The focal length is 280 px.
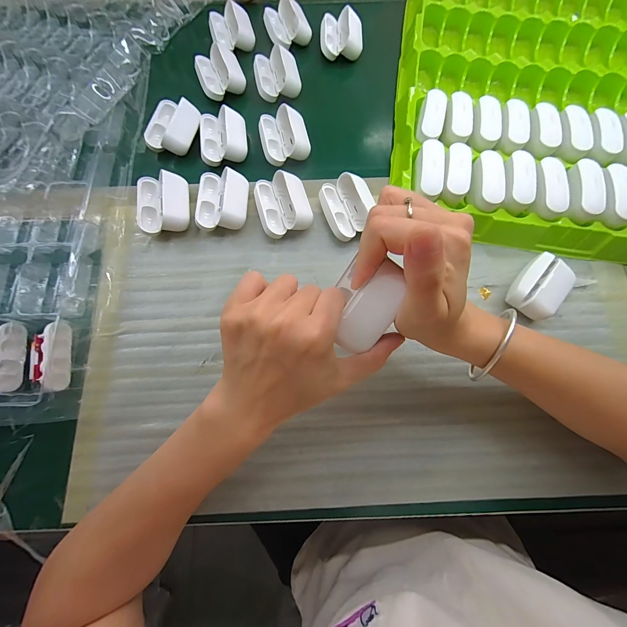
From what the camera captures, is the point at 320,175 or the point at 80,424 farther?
the point at 320,175

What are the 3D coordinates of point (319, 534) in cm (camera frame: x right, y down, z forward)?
(0.8, 30.1, 38.2)

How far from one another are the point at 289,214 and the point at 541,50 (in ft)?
1.356

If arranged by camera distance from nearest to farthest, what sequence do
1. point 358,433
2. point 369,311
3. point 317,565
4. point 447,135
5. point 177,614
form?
point 369,311 → point 358,433 → point 447,135 → point 317,565 → point 177,614

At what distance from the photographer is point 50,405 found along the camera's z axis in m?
0.234

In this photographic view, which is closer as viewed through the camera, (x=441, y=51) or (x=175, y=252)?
(x=175, y=252)

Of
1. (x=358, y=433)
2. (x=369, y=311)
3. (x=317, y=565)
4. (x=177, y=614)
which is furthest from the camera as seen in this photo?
(x=177, y=614)

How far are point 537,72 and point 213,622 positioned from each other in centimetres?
146.9

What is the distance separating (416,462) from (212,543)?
1041mm

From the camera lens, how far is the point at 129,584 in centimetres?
19.2

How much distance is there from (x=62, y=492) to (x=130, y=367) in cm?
11.9

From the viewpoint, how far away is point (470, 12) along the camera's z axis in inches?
14.11

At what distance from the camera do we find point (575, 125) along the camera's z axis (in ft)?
0.975

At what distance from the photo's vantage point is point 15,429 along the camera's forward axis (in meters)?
0.256

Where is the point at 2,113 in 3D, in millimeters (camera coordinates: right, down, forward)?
(-318, -204, 287)

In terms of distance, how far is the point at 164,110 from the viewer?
33.7 centimetres

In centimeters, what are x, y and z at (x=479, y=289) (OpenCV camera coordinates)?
(17.1, -2.5, 28.9)

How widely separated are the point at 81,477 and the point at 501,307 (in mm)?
425

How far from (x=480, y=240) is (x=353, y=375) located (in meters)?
0.226

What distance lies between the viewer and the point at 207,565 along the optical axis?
0.913m

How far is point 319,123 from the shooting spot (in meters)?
0.363

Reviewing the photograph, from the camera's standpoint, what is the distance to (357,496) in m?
0.245
